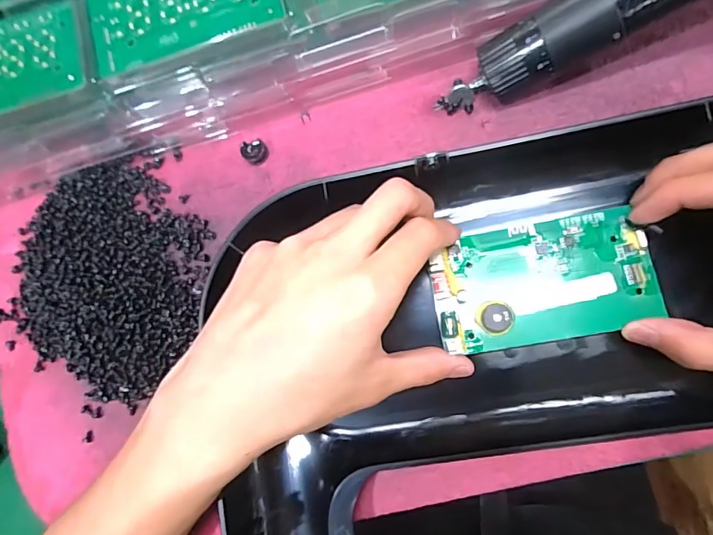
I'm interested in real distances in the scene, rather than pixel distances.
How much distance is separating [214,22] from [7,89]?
12.0cm

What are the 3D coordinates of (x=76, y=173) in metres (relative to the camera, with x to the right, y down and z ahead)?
(-0.171, -0.057, 0.281)

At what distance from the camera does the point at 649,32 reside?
0.256 meters

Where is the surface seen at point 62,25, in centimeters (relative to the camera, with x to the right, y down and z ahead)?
(-16.3, -13.4, 25.5)

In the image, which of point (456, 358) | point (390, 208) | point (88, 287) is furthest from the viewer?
point (88, 287)

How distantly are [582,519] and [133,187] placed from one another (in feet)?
1.403

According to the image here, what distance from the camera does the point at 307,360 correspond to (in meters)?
0.183

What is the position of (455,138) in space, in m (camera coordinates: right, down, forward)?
(0.055, -0.072, 0.260)

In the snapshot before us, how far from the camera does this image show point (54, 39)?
0.254 m

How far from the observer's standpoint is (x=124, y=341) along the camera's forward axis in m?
0.264

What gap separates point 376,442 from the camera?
0.240 m

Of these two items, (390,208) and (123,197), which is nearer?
(390,208)

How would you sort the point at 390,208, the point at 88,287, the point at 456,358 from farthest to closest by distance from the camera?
the point at 88,287, the point at 456,358, the point at 390,208

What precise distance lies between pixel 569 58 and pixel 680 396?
17.1cm

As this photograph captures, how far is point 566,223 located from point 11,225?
32.4 centimetres

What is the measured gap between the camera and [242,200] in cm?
27.3

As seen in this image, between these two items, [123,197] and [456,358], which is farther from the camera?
[123,197]

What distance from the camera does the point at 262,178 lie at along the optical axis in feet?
0.898

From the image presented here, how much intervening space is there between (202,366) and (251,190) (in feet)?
0.391

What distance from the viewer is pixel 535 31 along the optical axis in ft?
0.745

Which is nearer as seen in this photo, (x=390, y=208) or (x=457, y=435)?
(x=390, y=208)

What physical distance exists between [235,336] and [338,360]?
0.044 metres

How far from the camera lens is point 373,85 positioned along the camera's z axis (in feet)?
0.881
